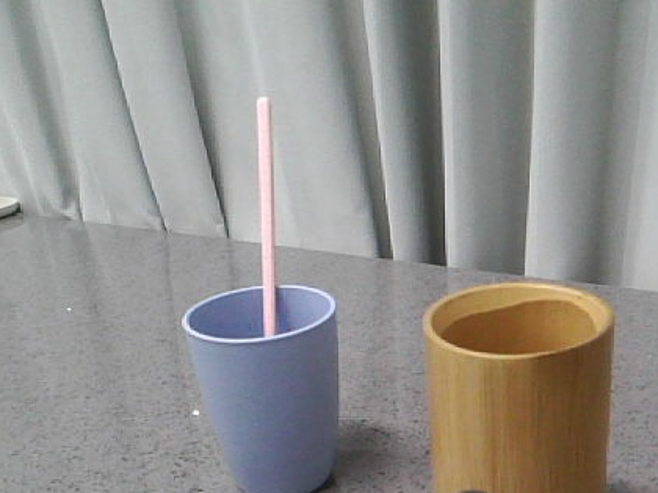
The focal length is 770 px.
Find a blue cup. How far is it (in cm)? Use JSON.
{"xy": [270, 387], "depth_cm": 38.4}
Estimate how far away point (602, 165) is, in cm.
70.4
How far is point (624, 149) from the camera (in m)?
0.688
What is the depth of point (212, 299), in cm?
42.5
